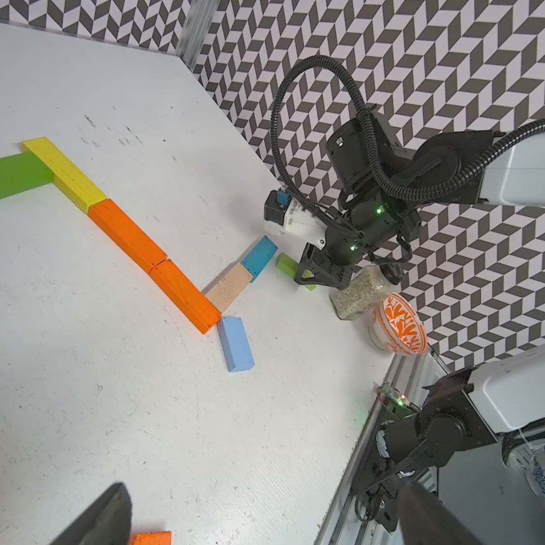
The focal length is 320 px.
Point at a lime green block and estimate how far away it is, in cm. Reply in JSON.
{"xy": [11, 174], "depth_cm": 30.9}
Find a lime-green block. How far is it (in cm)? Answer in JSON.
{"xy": [286, 265], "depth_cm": 52.0}
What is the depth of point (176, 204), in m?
0.452
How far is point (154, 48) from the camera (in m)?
0.632
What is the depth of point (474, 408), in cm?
32.8
